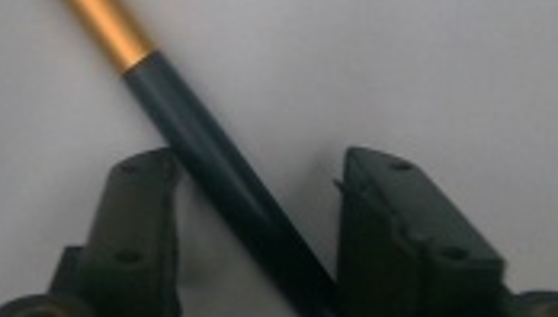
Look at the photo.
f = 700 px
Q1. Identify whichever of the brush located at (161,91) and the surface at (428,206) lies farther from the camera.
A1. the brush located at (161,91)

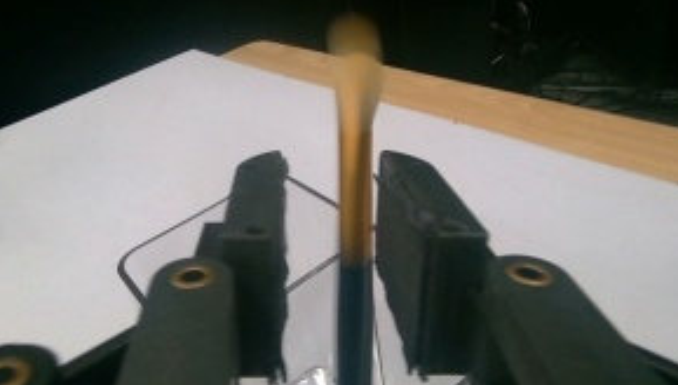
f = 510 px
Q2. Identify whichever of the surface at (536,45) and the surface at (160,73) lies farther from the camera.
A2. the surface at (536,45)

